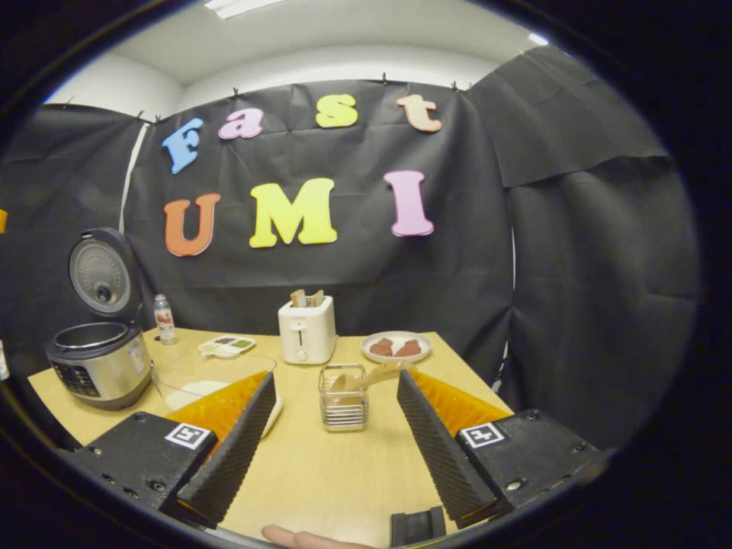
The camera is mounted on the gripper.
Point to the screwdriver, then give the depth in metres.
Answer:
no screwdriver visible
How far into the scene is the white toaster, counting from the camera (metres)? Leave out the unit.
Answer:
0.594
depth from camera for pixel (243, 338)
Report lengths in metres. Leave out the unit.
Answer:
0.758
Which is closer to where the photo was taken from, pixel (432, 221) or the small divided dish?
Answer:
small divided dish
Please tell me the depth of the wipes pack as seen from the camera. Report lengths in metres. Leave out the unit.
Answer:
not in frame
